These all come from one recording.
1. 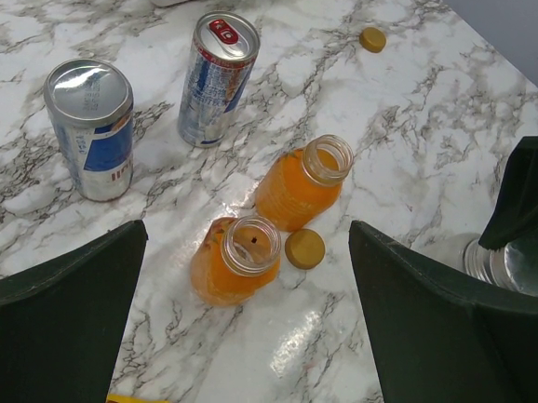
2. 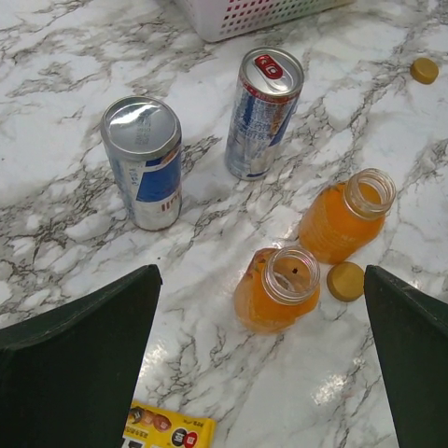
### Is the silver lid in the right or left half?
left

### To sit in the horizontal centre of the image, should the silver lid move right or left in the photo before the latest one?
right

